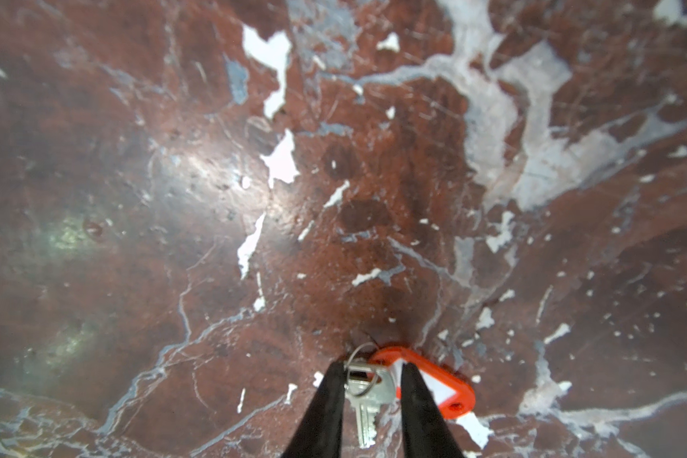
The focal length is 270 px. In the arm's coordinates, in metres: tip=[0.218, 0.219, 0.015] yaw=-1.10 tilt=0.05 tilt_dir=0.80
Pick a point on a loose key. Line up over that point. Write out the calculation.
Loose key: at (369, 387)
Where the gripper would land: (366, 365)
Error right in the picture ≈ 0.001 m
Error up in the picture ≈ -0.009 m
Picture right, in the arm's axes = (cos(yaw), sin(yaw)) = (cos(-1.10), sin(-1.10)) = (0.454, -0.891)
Picture up, in the arm's axes = (-sin(yaw), cos(yaw)) = (0.891, 0.454)
Move = error right × picture right + error up × picture up = 0.001 × (0.454, -0.891) + (-0.009) × (0.891, 0.454) = (-0.008, -0.005) m
Goal = tip + move = (0.218, 0.219) + (-0.008, -0.005) = (0.210, 0.214) m
Distance to move = √((-0.008)² + (-0.005)²) = 0.009 m
Lined up before the move (within 0.02 m)? 0.009 < 0.02, so yes
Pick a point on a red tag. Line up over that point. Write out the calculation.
Red tag: at (441, 387)
Where the gripper would land: (366, 365)
Error right in the picture ≈ 0.029 m
Error up in the picture ≈ -0.012 m
Picture right, in the arm's axes = (cos(yaw), sin(yaw)) = (cos(-1.10), sin(-1.10)) = (0.454, -0.891)
Picture up, in the arm's axes = (-sin(yaw), cos(yaw)) = (0.891, 0.454)
Move = error right × picture right + error up × picture up = 0.029 × (0.454, -0.891) + (-0.012) × (0.891, 0.454) = (0.002, -0.031) m
Goal = tip + move = (0.218, 0.219) + (0.002, -0.031) = (0.220, 0.188) m
Distance to move = √(0.002² + (-0.031)²) = 0.031 m
Lined up before the move (within 0.02 m)? 0.031 ≥ 0.02, so no
